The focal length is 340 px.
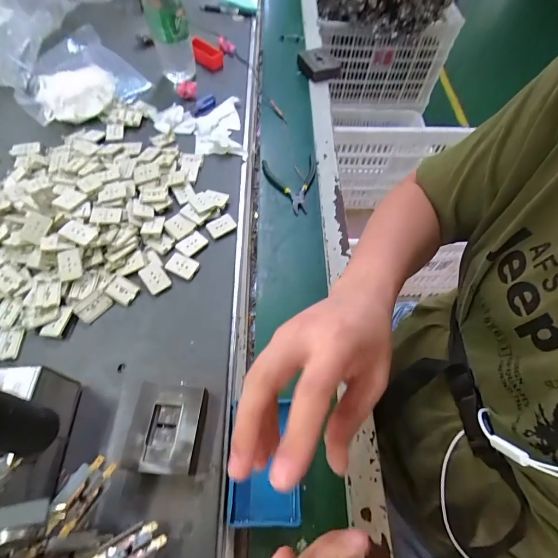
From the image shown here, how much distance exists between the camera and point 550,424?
0.240m

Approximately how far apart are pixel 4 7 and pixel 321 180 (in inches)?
25.78

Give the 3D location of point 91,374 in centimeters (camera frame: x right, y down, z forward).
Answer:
(-20.9, 10.7, 37.9)

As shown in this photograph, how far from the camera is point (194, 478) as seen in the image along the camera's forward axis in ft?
1.087

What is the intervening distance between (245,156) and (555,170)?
420mm

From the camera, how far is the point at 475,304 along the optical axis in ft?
1.045

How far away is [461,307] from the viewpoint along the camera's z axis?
345 mm

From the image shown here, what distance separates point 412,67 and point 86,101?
4.337ft

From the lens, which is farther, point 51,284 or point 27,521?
point 51,284

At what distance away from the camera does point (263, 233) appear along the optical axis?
1.707 feet

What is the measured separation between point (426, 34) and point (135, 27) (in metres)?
1.139

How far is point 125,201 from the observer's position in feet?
1.547

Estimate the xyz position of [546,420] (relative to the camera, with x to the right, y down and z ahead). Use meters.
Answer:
(0.191, 0.101, 0.243)

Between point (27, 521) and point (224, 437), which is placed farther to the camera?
point (224, 437)

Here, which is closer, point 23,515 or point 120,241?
point 23,515

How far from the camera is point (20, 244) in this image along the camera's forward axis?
426mm

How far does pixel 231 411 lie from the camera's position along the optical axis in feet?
1.223

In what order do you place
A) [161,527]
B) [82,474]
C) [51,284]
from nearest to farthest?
[82,474] → [161,527] → [51,284]

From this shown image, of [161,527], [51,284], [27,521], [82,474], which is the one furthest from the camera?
[51,284]

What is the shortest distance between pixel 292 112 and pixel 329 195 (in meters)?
0.312

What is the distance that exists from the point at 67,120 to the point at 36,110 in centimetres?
4.8

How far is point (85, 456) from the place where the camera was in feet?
1.126

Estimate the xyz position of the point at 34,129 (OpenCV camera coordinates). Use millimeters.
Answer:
(-376, -231, 523)
